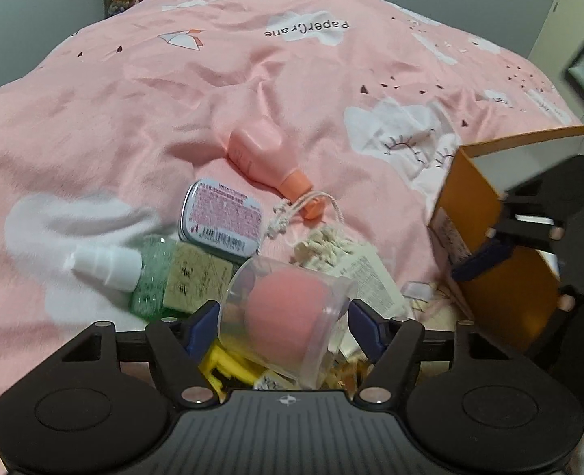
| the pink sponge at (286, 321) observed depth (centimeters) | 12.9 |
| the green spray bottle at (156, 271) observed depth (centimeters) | 15.0 |
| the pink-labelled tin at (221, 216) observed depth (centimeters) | 20.0 |
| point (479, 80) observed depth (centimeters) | 61.7 |
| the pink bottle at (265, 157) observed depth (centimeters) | 25.0 |
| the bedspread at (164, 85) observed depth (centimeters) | 25.3 |
